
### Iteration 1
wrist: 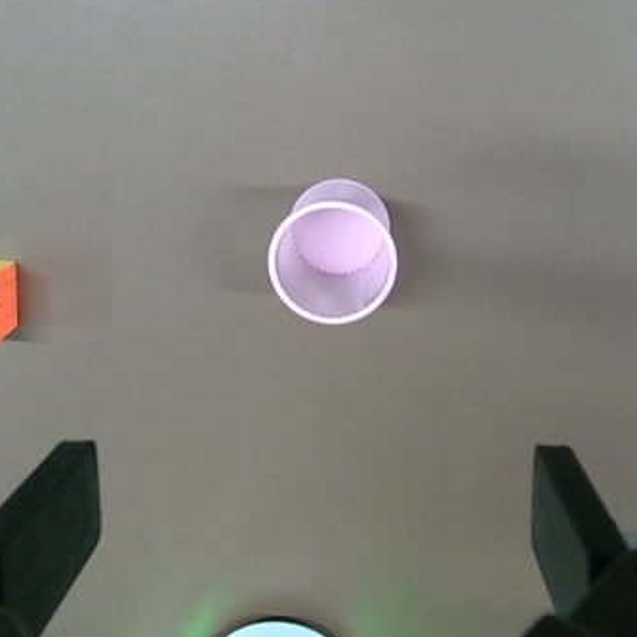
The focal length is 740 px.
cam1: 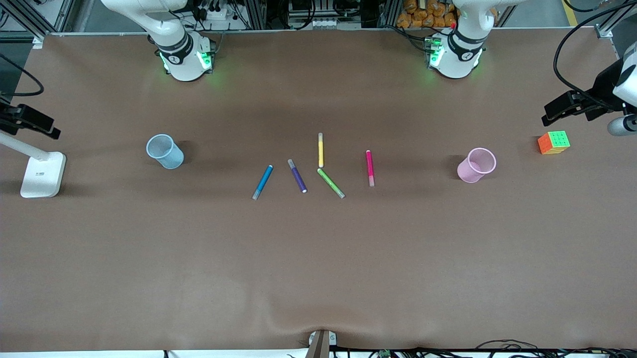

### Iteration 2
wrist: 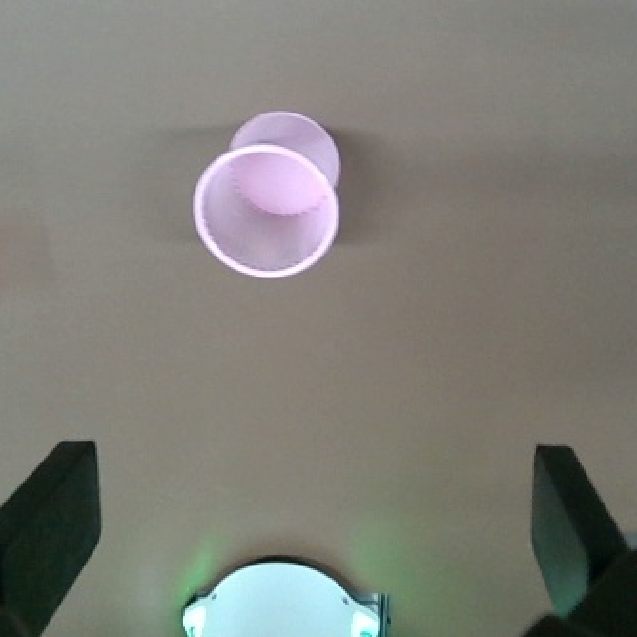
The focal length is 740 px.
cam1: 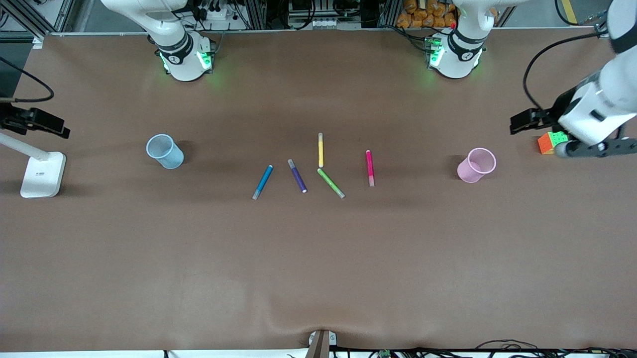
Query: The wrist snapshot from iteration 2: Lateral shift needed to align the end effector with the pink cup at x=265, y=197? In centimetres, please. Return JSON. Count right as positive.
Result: {"right_cm": -6.3}
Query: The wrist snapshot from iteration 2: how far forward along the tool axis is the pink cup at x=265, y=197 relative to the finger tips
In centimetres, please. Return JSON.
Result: {"estimate_cm": 40.0}
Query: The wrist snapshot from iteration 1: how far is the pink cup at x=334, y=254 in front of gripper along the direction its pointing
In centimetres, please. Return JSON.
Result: {"estimate_cm": 44.8}
